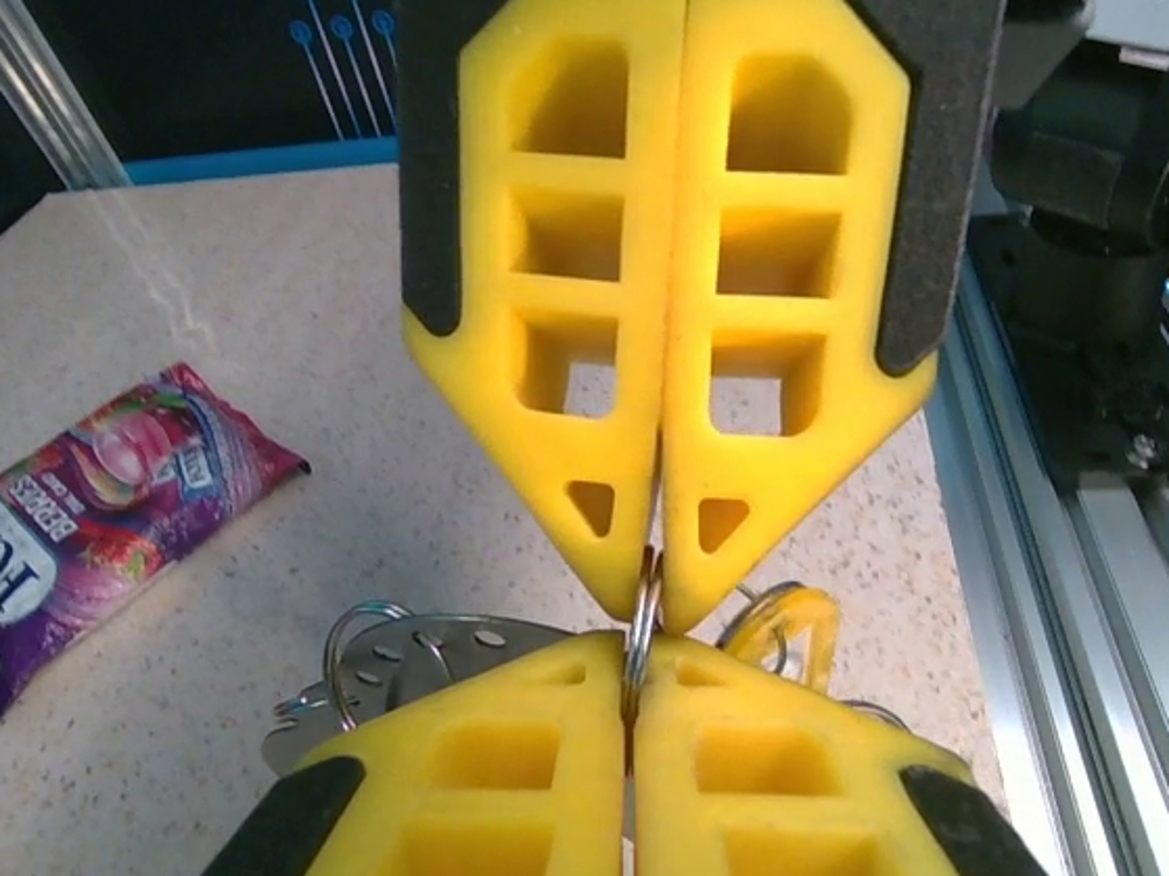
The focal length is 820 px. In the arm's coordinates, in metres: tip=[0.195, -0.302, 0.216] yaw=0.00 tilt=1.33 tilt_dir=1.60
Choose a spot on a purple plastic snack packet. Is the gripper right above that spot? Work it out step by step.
Purple plastic snack packet: at (97, 506)
Spot straight below the gripper: (630, 678)
Gap right in the image ≈ -0.280 m
Gap up in the image ≈ 0.196 m
Image right, in the arm's axes = (cos(yaw), sin(yaw)) = (cos(0.00), sin(0.00)) = (1.000, 0.000)
Image up, in the arm's axes = (-sin(yaw), cos(yaw)) = (0.000, 1.000)
Move = gap right × image right + gap up × image up = -0.280 × (1.000, 0.000) + 0.196 × (0.000, 1.000) = (-0.280, 0.196) m
Goal = tip + move = (0.195, -0.302) + (-0.280, 0.196) = (-0.085, -0.106) m
Length of the move = √((-0.280)² + 0.196²) = 0.342 m
Lined up (within 0.02 m)? 0.342 ≥ 0.02, so no
